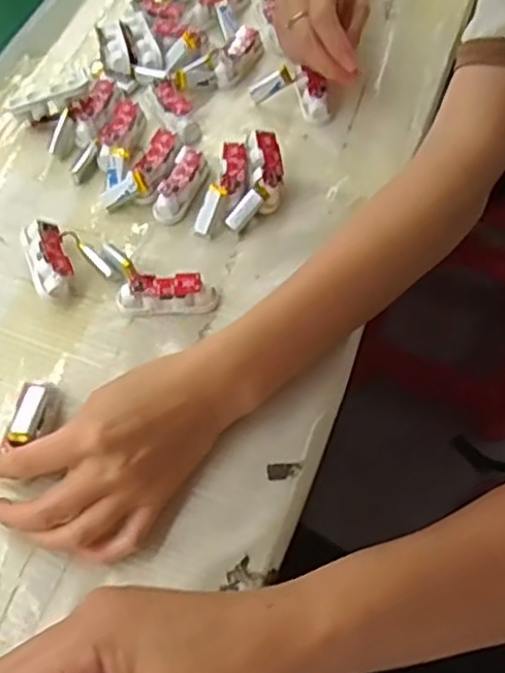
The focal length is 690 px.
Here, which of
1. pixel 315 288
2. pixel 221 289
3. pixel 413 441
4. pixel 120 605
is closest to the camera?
pixel 120 605

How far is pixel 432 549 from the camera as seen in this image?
11.40 inches

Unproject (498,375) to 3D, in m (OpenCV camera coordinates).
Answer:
(0.416, 0.066, 1.180)

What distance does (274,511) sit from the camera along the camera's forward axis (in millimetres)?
375

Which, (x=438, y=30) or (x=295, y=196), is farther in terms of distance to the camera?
(x=438, y=30)

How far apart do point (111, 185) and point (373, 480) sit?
0.884m

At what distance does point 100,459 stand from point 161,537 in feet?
0.190

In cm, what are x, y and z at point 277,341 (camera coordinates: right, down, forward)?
(1.4, 0.3, 38.9)

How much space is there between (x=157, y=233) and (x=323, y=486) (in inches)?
34.00

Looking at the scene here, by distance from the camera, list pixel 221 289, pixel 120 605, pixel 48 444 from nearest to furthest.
pixel 120 605 < pixel 48 444 < pixel 221 289

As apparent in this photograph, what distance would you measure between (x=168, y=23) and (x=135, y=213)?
18.7cm

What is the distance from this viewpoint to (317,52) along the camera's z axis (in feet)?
1.646

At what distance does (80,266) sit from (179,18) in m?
0.248

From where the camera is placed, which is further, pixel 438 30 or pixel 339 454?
pixel 339 454

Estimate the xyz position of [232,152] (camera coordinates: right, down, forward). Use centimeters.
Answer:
(-1.4, -12.9, 49.1)

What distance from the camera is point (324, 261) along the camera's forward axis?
40.0 centimetres

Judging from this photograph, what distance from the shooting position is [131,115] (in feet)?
1.667

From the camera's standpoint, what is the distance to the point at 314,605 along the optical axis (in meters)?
0.268

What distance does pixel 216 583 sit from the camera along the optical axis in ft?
1.168

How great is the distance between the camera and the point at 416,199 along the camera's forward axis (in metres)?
0.413

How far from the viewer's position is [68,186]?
1.636 feet

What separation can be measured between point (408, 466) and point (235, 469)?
88.0 centimetres

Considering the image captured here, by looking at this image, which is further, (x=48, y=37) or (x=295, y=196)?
(x=48, y=37)
